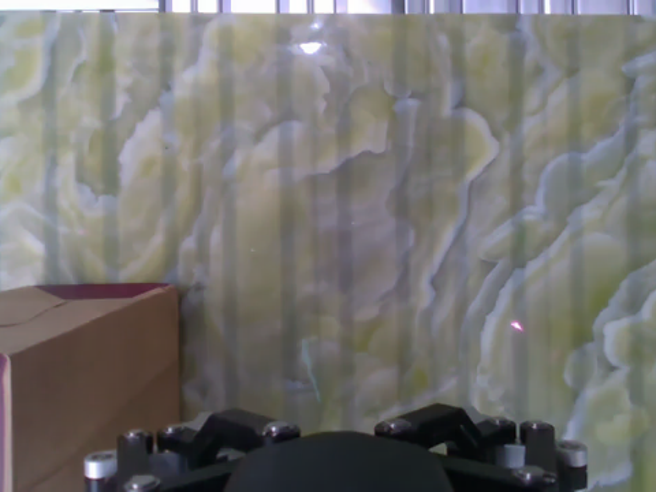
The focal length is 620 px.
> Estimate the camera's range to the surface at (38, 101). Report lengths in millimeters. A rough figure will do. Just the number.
429
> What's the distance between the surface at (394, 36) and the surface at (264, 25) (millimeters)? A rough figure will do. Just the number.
90
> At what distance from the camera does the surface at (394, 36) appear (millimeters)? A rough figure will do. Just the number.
426
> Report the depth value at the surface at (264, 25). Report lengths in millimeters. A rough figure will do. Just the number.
427
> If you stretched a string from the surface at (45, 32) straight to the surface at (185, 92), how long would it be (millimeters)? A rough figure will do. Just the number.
102
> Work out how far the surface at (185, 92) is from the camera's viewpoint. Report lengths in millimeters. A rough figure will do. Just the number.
428
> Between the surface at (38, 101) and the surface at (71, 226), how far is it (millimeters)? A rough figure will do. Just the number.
87
